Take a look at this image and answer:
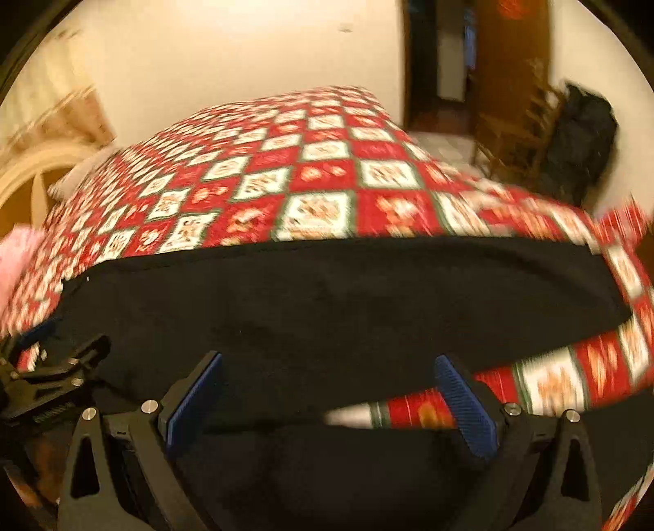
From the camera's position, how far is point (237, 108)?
92.7cm

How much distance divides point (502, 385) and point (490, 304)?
73mm

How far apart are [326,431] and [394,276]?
14.5 centimetres

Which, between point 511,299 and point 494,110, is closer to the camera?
point 511,299

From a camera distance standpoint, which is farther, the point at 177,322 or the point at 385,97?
the point at 385,97

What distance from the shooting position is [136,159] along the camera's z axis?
741 mm

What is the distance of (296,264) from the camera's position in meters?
0.252

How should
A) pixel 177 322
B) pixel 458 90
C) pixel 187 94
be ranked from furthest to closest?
pixel 458 90
pixel 187 94
pixel 177 322

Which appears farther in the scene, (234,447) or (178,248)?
(178,248)

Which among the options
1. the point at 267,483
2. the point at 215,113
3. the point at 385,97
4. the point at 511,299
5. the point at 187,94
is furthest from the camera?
the point at 385,97

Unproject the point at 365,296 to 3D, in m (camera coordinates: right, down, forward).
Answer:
(0.031, 0.014, 0.216)

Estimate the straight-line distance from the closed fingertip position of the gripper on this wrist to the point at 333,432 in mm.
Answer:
63

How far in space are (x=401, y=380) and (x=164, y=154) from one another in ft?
3.124

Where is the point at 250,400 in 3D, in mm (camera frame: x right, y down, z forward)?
(-58, 87, 163)

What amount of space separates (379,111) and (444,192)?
48.5 cm

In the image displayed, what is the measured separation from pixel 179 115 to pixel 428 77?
3.215 m

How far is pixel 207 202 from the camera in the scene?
1.195 feet

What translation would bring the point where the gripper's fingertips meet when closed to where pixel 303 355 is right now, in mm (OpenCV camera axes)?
(-21, 21, 57)

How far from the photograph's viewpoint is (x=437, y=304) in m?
0.197

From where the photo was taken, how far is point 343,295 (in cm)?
22.1

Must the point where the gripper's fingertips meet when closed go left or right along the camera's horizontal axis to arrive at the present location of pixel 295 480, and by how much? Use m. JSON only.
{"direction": "left", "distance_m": 0.022}

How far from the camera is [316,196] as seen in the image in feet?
1.067

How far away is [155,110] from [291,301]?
224.0 centimetres

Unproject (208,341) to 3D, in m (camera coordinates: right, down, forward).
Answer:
(-0.108, 0.054, 0.201)

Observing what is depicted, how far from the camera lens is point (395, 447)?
0.128m

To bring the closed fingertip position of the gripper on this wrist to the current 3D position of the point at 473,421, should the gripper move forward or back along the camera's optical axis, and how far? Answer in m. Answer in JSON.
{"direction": "back", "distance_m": 0.062}

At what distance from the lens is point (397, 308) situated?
0.203 m
